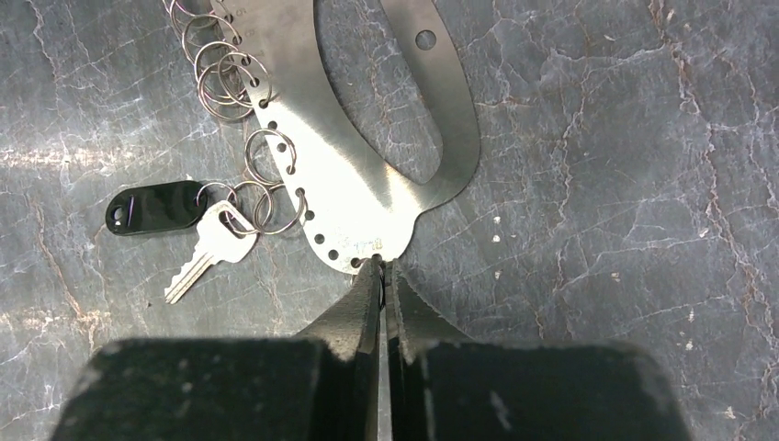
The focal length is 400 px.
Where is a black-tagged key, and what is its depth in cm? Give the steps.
Location: (152, 209)
Opposite edges: (153, 185), (159, 232)
Apparent size = √((159 − 153)² + (232 − 185)²) = 47 px
Actual size ≈ 2.1 cm
Distance = focal length × actual size / apparent size = 400 × 2.1 / 47 = 17.9 cm
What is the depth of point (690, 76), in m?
0.142
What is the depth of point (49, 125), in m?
0.185
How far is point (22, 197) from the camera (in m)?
0.187
